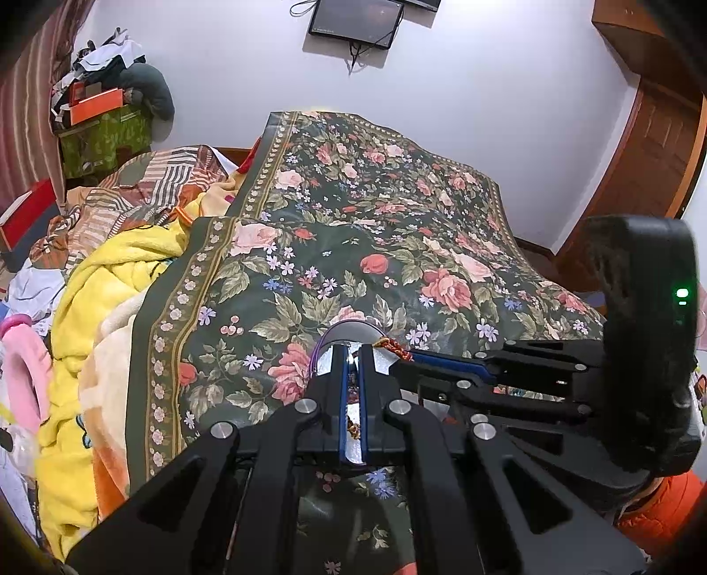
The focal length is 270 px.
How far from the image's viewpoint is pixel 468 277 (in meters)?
0.293

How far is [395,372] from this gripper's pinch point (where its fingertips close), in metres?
0.034

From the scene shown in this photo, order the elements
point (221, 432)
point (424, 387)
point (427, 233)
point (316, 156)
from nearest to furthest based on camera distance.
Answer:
point (221, 432) → point (424, 387) → point (427, 233) → point (316, 156)

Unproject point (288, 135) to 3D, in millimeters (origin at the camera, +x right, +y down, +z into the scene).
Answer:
(-149, -338, 533)

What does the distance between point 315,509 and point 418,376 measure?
103mm

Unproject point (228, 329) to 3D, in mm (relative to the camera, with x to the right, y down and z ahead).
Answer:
(-98, 35, 194)

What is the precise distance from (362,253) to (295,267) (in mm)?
69

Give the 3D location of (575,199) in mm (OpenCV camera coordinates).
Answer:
(1859, -723, 1632)

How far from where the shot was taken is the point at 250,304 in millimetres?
214

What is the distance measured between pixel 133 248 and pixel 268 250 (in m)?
0.202

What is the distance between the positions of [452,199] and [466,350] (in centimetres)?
56.0

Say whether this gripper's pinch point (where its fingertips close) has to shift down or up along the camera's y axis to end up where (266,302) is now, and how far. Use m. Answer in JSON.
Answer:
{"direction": "up", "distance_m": 0.021}

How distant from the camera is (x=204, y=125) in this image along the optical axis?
1154 mm

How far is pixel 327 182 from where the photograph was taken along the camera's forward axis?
1.721ft

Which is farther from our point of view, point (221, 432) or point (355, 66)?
point (355, 66)

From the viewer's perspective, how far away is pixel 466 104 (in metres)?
1.195

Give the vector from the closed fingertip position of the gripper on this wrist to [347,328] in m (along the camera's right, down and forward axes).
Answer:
(-0.005, -0.004, 0.059)

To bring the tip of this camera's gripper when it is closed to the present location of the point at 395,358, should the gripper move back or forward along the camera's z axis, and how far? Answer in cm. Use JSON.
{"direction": "forward", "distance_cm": 2.4}

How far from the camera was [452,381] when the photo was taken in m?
0.124

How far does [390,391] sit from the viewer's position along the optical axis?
0.090 meters

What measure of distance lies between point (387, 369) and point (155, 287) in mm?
218

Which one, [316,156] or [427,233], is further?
[316,156]

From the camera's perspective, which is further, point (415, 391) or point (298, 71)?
point (298, 71)

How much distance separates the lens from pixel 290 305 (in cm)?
22.9

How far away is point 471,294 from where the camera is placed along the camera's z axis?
0.272 m

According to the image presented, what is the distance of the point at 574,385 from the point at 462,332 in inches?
5.73

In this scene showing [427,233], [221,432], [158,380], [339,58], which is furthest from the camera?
[339,58]
